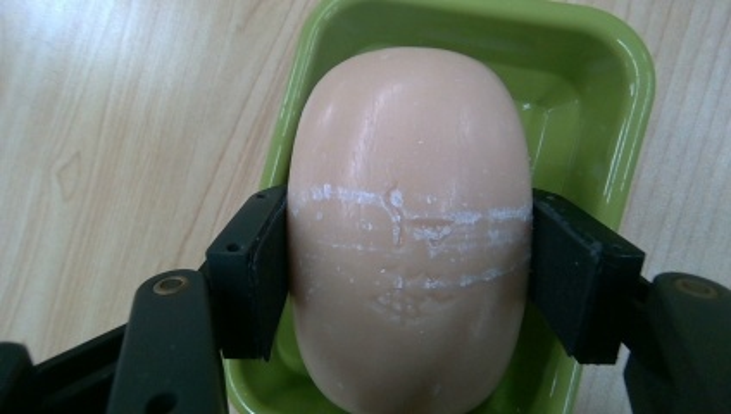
Q1. So how far is the point at (483, 319) from the lime green dish at (616, 95)?
(A) 27.6 cm
(B) 13.5 cm
(C) 6.6 cm
A1. C

Q2. Where along the depth axis is the lime green dish at (616, 95), counting from the camera?
(A) 9.3 cm
(B) 17.0 cm
A2. A

Q3. What's the 3D distance the point at (469, 188) to the point at (442, 88)? (Unit: centimeters)
A3. 2.1 cm

Q4. Report the depth value at the point at (238, 97).
(A) 55.3 cm
(B) 35.6 cm
(C) 14.7 cm
(D) 22.9 cm
A4. C

Q5. What distance is there between the point at (490, 287) and the point at (238, 97)?
(A) 12.0 cm
(B) 6.0 cm
A5. A

Q6. Depth estimate for the point at (490, 287), please.
(A) 7.4 cm
(B) 11.7 cm
A6. A

Q7. What depth would a depth sensor at the camera report for the point at (483, 319)?
(A) 4.5 cm
(B) 12.2 cm
(C) 2.8 cm
(D) 7.5 cm
A7. D

Q8. What's the camera depth reading for the point at (576, 211)?
(A) 5.5 cm
(B) 11.5 cm
(C) 16.6 cm
(D) 8.0 cm
A8. D

